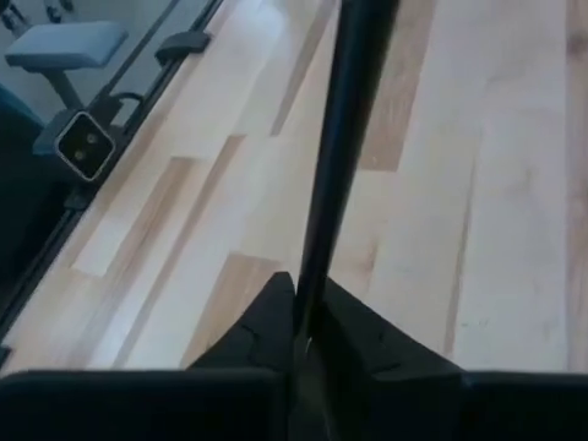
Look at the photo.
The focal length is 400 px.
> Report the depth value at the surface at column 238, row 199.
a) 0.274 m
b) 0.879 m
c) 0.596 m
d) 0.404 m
a) 0.274 m
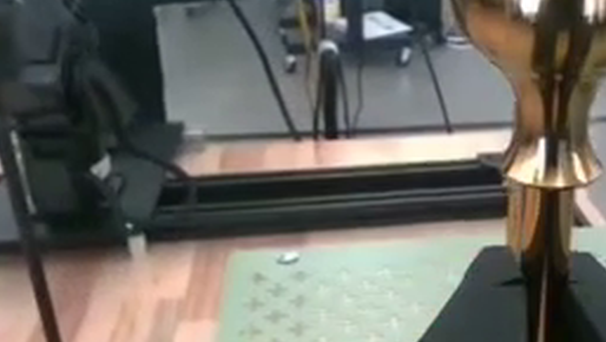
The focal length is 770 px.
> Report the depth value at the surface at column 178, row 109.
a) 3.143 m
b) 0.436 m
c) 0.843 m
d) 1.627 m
a) 3.143 m
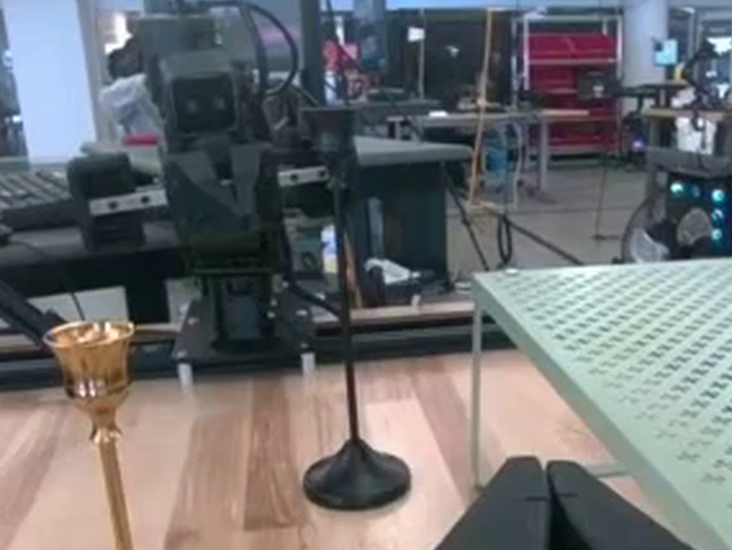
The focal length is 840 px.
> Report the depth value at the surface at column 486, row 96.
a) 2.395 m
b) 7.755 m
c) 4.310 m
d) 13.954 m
c) 4.310 m
